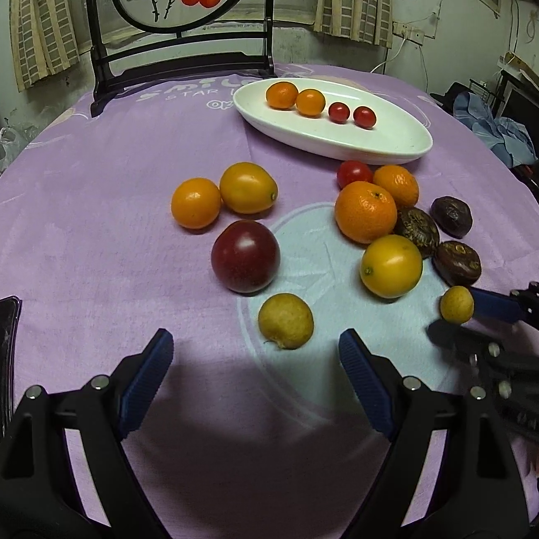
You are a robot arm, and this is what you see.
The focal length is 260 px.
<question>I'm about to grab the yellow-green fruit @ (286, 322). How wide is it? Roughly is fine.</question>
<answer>3 cm</answer>
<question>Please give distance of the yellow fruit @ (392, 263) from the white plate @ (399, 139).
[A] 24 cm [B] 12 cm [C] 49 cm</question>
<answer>[A] 24 cm</answer>
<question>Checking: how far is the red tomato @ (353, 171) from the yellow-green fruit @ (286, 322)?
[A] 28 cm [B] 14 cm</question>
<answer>[B] 14 cm</answer>
